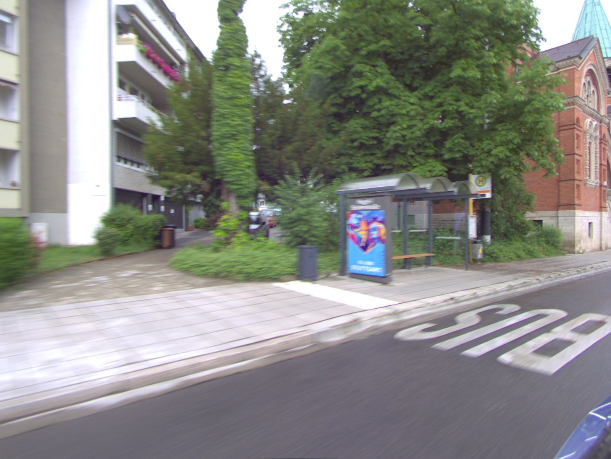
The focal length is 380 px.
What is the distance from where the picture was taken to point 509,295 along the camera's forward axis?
925 cm

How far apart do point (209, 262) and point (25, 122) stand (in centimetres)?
1245

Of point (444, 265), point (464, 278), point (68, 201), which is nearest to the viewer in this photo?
point (464, 278)

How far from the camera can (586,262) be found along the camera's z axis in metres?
15.8

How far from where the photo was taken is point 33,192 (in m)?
17.1

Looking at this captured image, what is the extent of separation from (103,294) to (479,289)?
810 cm

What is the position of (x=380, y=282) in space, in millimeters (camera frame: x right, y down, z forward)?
(1850, 1252, 9415)

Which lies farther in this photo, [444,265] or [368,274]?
[444,265]

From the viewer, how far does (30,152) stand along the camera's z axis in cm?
1693

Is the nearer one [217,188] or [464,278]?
[464,278]

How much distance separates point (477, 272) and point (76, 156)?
18.4 m

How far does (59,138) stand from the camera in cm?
1802

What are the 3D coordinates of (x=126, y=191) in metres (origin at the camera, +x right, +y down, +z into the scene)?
(-9.75, -2.02, 20.44)

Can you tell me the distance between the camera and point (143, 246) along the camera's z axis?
16.5 metres

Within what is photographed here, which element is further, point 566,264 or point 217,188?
point 566,264

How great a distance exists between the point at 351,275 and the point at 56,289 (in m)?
6.88

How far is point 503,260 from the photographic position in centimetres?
1563

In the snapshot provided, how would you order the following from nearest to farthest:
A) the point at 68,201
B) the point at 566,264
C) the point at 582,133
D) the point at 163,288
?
the point at 163,288 < the point at 566,264 < the point at 68,201 < the point at 582,133

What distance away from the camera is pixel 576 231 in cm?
2281

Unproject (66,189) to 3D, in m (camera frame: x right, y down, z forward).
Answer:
(-11.70, -1.90, 18.23)

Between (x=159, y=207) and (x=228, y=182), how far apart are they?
14.5 metres

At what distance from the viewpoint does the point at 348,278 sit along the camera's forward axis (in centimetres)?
987

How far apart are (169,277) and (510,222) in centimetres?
1950
